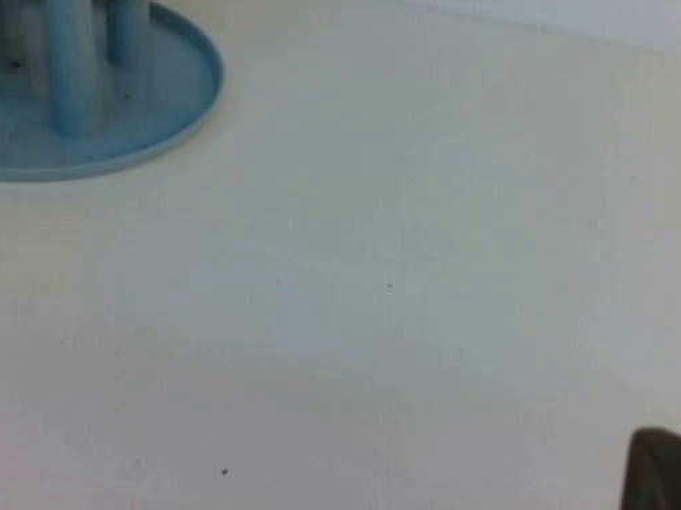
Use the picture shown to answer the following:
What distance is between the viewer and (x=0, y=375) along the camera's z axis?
11.24 inches

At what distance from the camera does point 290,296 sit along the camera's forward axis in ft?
1.099

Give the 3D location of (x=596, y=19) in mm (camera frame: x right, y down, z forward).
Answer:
(177, -162, 564)

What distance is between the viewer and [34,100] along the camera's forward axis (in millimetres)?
417

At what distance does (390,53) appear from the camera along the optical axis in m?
0.516

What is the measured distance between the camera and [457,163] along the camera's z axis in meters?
0.429

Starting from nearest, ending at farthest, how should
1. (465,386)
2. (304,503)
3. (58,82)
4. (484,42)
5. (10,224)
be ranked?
(304,503)
(465,386)
(10,224)
(58,82)
(484,42)

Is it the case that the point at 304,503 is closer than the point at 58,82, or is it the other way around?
the point at 304,503

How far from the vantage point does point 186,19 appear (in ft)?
1.582

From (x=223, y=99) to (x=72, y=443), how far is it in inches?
9.13

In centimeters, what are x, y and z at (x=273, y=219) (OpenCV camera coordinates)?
(-3.1, -1.6, 37.2)

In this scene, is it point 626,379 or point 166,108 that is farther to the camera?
point 166,108

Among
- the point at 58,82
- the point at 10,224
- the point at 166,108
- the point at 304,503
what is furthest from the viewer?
the point at 166,108

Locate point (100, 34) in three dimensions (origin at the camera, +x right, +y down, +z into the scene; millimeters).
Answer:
(-130, -119, 447)

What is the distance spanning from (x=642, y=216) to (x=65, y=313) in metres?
0.282

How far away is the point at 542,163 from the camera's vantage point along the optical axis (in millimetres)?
440

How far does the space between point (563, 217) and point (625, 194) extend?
4.7cm

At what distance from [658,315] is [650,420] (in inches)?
2.49

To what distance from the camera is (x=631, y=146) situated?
0.467 meters

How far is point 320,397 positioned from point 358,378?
1.8 cm

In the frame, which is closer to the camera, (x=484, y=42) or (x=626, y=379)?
(x=626, y=379)

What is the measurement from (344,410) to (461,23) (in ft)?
1.170

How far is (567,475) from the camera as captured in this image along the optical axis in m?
0.284
